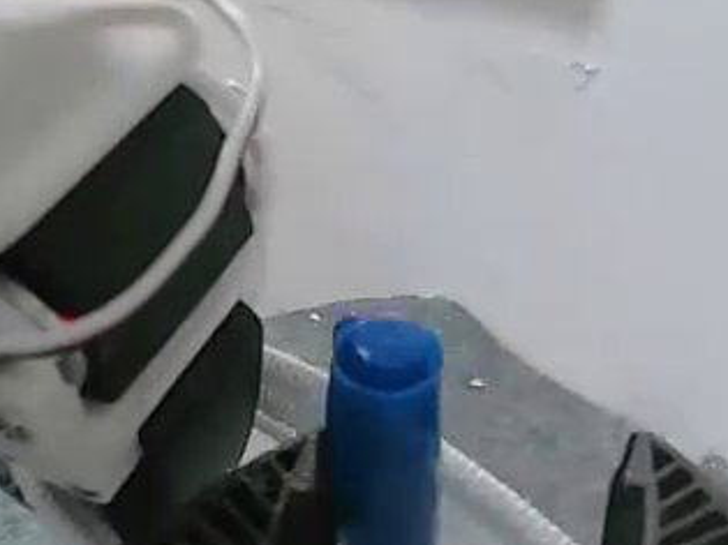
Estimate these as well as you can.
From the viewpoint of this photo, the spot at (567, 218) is 616 millimetres away.
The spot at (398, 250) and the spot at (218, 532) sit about 661 millimetres from each other.
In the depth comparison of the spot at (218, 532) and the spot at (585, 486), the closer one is the spot at (218, 532).
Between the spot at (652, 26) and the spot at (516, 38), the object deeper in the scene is the spot at (516, 38).
